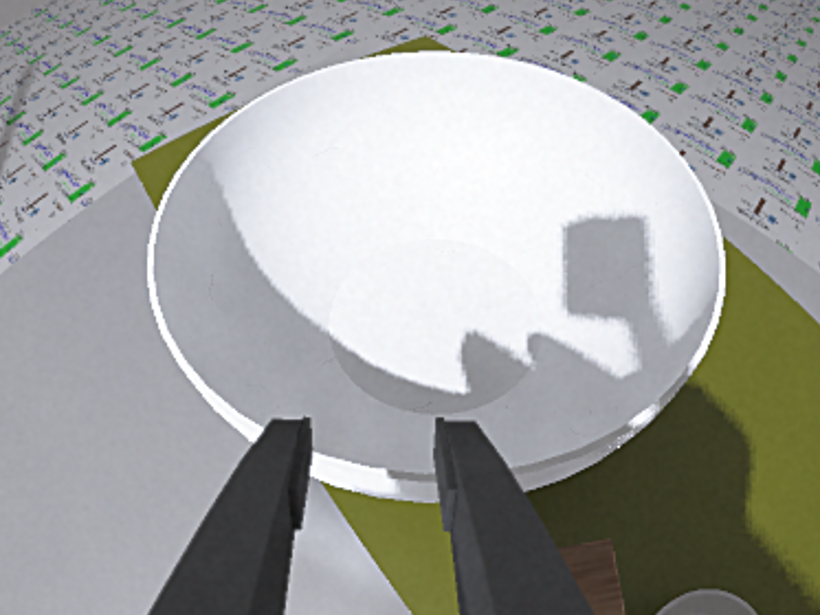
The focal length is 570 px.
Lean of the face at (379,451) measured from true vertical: 52°
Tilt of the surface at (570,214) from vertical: 48°
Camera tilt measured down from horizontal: 54°
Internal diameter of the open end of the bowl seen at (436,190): 0.213 m
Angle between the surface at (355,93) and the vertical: 7°
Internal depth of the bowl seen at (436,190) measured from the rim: 0.080 m
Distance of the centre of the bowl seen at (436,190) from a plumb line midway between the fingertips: 0.115 m
